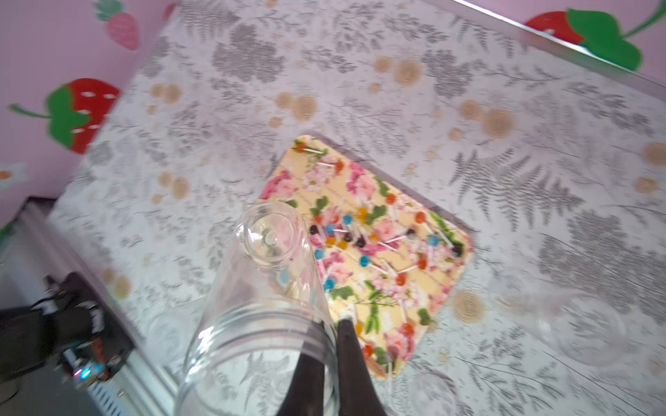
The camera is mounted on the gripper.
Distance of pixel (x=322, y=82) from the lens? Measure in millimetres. Approx. 397 millimetres.
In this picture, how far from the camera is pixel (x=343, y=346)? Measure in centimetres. Approx. 7.7 centimetres.
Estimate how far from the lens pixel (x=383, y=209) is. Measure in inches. Approx. 13.5 inches.
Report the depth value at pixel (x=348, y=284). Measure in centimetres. Approx. 34.1 centimetres.
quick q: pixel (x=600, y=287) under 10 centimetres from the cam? No.
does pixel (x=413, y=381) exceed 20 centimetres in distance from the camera Yes.
